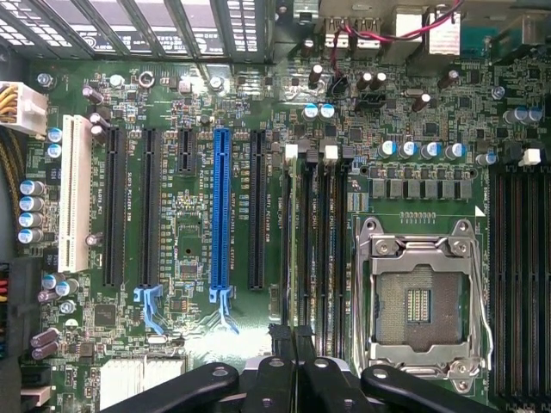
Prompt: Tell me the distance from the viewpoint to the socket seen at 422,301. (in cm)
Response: The distance between the lens and the socket seen at 422,301 is 20cm.

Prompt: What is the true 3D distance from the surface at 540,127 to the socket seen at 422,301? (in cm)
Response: Going straight from the surface at 540,127 to the socket seen at 422,301 covers 13cm.

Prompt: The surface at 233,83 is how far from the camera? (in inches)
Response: From the viewpoint of this photo, the surface at 233,83 is 8in away.

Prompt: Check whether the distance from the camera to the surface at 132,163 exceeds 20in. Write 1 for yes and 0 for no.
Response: 0

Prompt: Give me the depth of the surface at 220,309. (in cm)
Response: The surface at 220,309 sits 19cm from the camera.

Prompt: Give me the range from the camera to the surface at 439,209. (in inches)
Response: Seen from the camera, the surface at 439,209 lies at a depth of 8in.

